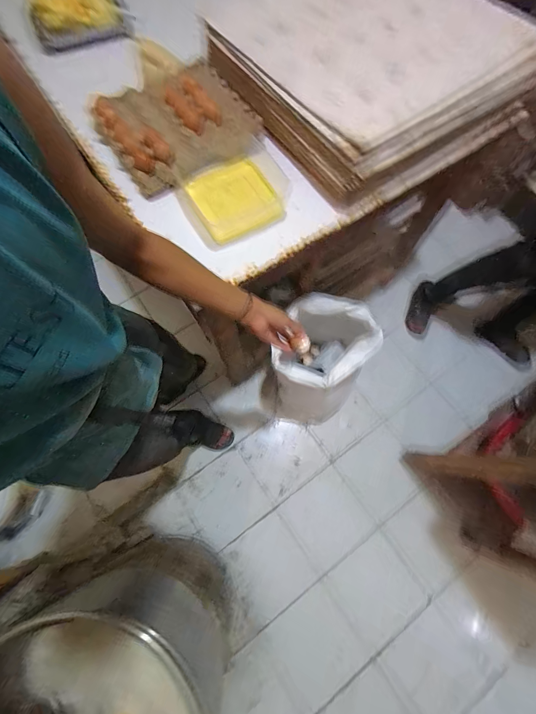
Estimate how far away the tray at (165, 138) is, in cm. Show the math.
Opposite edges: (114, 153), (238, 95)
Real size ≈ 32.5 cm
Size in the image = √((238 − 114)² + (153 − 95)²) = 137 px
Focal length ≈ 290 px
Distance = focal length × real size ÷ size in the image = 290 × 32.5 ÷ 137 = 68.8 cm
